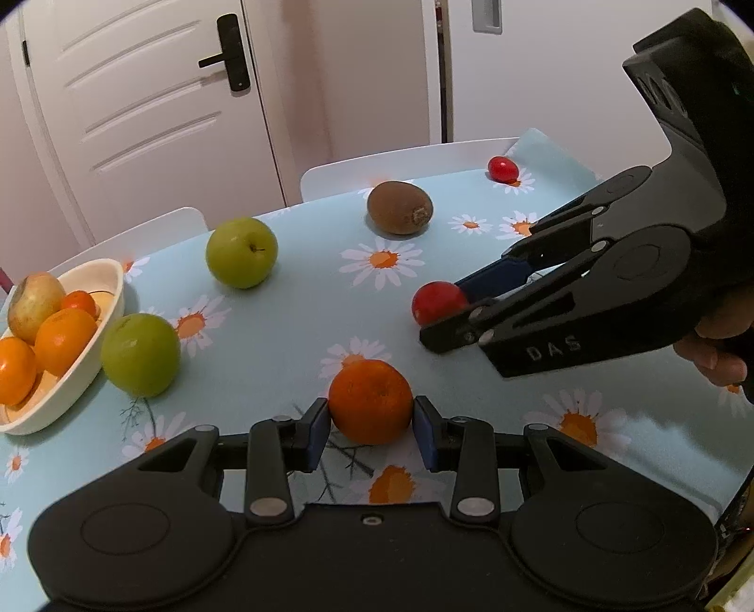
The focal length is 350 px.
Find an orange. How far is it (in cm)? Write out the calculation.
Position in the image: (369, 400)
Endpoints: (361, 444), (379, 359)
Size in the image = √((379 - 361)² + (444 - 359)²) = 87 px
Actual size ≈ 3.7 cm
Distance from the camera = focal length × actual size / size in the image = 350 × 3.7 / 87 = 14.9 cm
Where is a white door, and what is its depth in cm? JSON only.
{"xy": [156, 108], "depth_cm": 78.6}
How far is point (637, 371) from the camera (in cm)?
16.9
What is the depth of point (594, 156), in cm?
49.3
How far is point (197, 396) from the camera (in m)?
0.188
